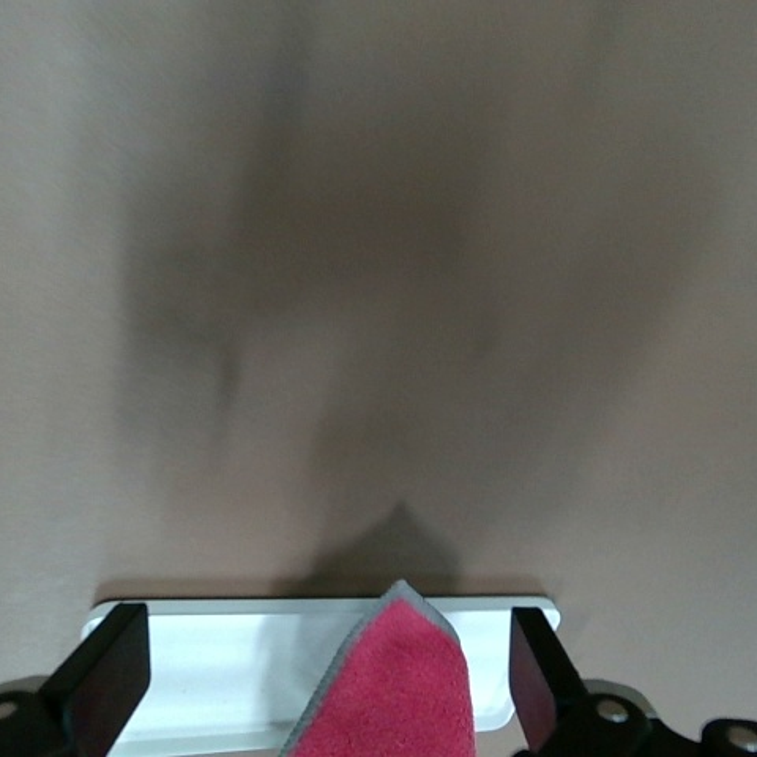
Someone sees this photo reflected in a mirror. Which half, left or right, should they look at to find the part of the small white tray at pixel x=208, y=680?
right
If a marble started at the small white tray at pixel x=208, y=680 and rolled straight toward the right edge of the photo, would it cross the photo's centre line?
yes
